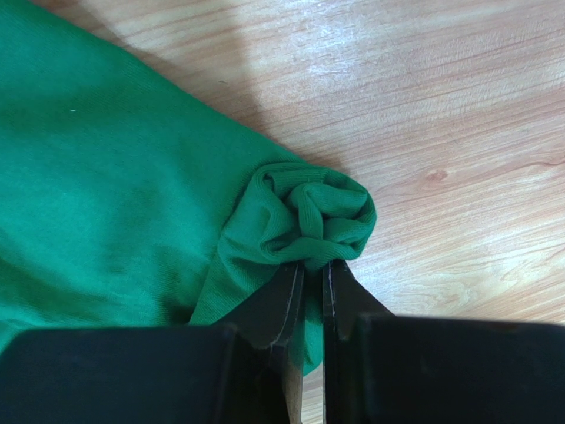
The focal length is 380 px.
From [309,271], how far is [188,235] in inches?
2.18

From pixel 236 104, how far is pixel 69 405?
106 mm

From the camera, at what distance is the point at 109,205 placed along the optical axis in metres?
0.134

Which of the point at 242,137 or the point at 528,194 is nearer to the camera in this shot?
the point at 242,137

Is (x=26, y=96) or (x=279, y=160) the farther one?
(x=279, y=160)

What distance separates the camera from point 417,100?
0.134 m

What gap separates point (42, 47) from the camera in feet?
0.347

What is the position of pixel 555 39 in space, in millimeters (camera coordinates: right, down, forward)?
(98, -62, 127)

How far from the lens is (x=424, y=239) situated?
17.7cm

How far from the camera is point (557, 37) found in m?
0.127

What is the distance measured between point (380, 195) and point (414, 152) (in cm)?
2.2

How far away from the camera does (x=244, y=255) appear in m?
0.145

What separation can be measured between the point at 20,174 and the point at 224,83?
0.069m

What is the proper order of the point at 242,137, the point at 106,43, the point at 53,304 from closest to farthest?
1. the point at 106,43
2. the point at 242,137
3. the point at 53,304

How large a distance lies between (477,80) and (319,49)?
0.061 meters

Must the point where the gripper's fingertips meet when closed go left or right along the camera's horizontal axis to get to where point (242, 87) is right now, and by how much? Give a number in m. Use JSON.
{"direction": "left", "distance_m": 0.024}

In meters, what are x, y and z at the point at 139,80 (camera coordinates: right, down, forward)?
(-0.042, -0.039, 0.114)

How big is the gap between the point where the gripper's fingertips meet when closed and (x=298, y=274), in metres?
0.041

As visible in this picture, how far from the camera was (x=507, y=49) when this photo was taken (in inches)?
4.97

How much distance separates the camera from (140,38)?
10.9 cm

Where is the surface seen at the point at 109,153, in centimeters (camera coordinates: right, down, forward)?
(-5.4, -1.8, 12.4)

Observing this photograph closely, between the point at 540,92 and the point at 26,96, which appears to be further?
the point at 540,92

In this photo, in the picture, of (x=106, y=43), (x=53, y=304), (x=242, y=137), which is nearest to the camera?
(x=106, y=43)

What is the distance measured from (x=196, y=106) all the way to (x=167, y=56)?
1.6cm

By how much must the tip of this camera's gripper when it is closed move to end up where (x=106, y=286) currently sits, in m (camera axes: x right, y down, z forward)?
(-0.080, 0.013, 0.004)

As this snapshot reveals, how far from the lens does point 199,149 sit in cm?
13.0

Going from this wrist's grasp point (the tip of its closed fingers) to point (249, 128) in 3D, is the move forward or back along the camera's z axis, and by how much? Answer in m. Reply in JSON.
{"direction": "back", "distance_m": 0.019}
